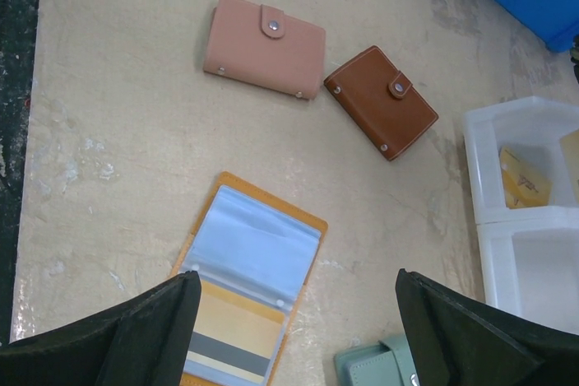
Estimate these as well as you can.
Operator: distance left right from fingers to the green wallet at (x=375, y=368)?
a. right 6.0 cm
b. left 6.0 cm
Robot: a. right 6.0 cm
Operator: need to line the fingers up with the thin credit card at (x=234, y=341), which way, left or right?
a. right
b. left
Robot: b. left
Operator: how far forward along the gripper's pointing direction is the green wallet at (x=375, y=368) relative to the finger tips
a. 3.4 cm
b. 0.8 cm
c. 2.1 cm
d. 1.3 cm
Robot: a. 3.4 cm
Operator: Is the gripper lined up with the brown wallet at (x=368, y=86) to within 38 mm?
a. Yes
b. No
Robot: b. No
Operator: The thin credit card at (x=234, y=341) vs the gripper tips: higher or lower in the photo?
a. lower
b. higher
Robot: a. lower
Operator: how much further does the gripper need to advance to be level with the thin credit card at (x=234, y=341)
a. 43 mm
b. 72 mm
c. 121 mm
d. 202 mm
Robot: a. 43 mm
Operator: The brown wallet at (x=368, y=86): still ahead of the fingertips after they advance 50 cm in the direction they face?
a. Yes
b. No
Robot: b. No
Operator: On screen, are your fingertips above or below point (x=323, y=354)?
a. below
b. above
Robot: b. above
